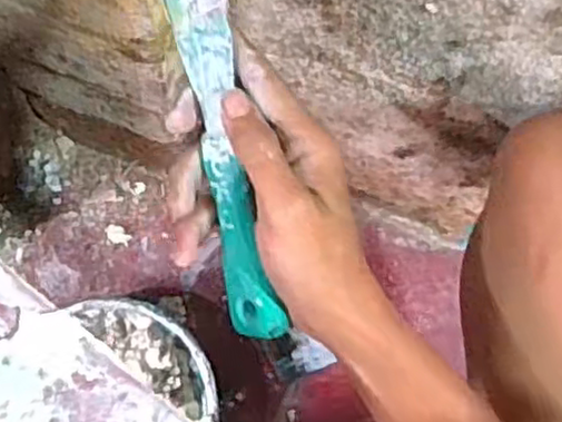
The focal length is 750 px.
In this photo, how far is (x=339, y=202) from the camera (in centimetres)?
32.4

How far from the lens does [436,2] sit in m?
0.40

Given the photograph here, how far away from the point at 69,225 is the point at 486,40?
0.49m

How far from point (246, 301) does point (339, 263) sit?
56mm

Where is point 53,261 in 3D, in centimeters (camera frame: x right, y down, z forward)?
(-22.9, 5.0, 75.1)

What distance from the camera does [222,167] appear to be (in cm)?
34.0

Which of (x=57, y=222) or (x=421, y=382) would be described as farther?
(x=57, y=222)

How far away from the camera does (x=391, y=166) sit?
656 millimetres

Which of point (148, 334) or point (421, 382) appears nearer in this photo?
point (421, 382)

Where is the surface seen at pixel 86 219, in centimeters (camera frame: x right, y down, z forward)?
(-19.9, 0.9, 76.1)

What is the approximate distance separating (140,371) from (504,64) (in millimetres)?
409

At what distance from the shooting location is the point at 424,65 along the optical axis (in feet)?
1.53

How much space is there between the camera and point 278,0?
18.11 inches

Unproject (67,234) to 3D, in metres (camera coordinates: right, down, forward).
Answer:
(-0.218, 0.024, 0.758)

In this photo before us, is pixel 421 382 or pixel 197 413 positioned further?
pixel 197 413

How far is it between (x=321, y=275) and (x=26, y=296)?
125mm

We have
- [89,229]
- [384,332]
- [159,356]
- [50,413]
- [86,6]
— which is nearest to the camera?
[50,413]

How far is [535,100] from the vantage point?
1.498 ft

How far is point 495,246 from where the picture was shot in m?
0.41

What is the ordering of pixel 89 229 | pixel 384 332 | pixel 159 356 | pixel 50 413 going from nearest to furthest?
pixel 50 413, pixel 384 332, pixel 159 356, pixel 89 229

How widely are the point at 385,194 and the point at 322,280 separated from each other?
1.398 ft

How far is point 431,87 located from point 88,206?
16.16 inches

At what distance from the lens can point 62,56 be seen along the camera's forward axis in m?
0.56
